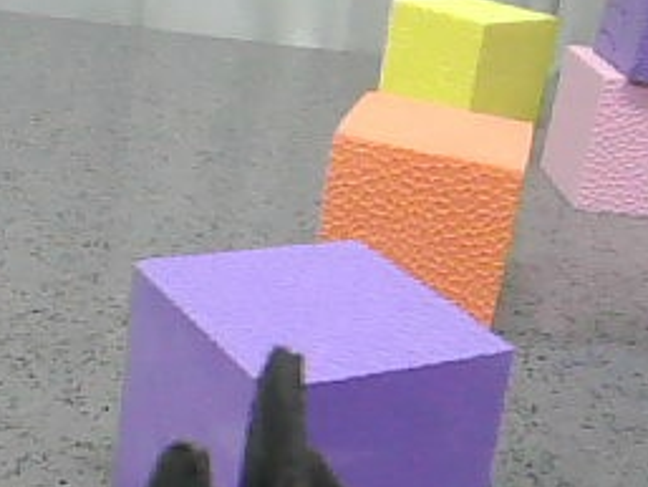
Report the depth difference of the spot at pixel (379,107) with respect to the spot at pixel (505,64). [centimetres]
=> around -20.4 centimetres
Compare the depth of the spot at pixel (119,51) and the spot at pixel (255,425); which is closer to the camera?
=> the spot at pixel (255,425)
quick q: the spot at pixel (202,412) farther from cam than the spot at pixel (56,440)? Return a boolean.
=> false
